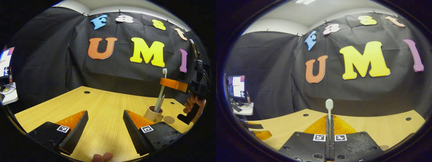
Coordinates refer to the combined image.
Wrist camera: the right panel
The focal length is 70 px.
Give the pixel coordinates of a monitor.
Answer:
(236, 86)

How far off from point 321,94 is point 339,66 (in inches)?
13.36

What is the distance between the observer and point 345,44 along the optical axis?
559mm

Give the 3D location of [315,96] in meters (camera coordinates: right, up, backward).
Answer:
(-0.093, -0.185, -0.736)

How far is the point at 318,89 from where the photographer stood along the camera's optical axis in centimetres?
72.0

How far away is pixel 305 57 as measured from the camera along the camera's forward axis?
92.1cm

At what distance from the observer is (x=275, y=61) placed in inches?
38.73

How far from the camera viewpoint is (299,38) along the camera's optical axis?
1113 mm

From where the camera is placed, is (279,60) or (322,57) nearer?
(322,57)

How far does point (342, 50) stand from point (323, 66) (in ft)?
0.84

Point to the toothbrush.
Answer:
[329,105]

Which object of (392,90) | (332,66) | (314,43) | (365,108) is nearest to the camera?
(392,90)

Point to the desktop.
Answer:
(408, 118)

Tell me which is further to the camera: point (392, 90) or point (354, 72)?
point (354, 72)

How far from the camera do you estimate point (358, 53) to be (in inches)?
18.78

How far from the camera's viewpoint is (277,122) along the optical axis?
431 mm

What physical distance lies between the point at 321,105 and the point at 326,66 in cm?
44.7

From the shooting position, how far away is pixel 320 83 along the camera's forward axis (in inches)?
27.94

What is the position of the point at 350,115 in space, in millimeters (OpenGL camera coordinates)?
(212, -327, -502)

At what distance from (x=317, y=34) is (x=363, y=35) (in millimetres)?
656
